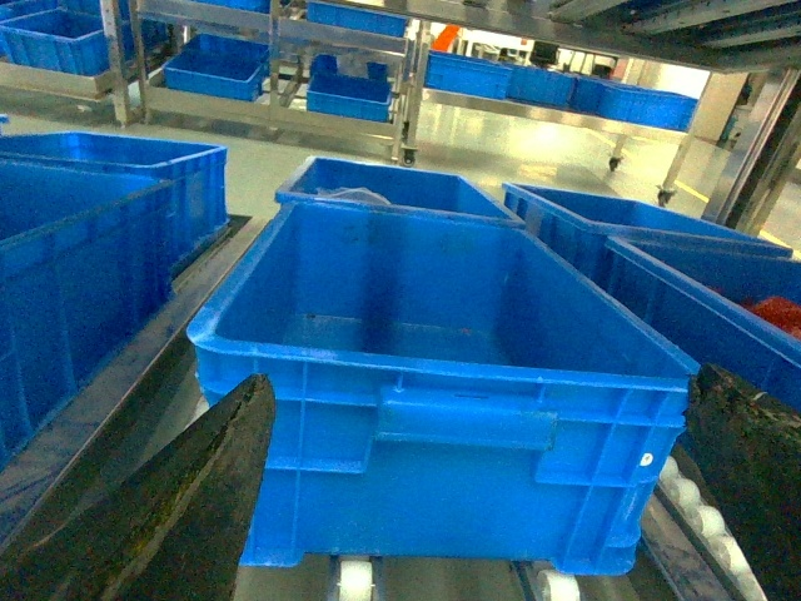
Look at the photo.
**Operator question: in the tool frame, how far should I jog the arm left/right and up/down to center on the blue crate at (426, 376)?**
left 0.2 cm, down 9.7 cm

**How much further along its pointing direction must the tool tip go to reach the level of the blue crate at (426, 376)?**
~14.1 cm

